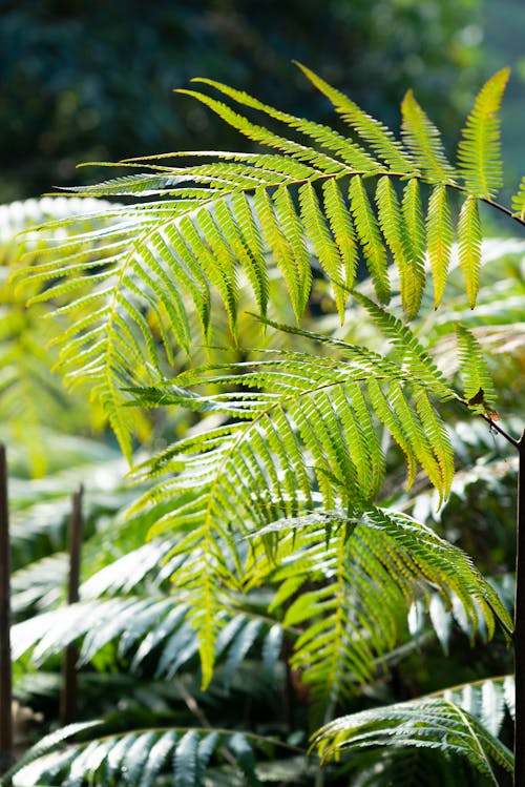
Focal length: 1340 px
From this photo, how wide is the drooping frond near x=252, y=239 (m)?
0.27

Grasp planning: width of the fern frond near x=365, y=588 (m)?
0.22

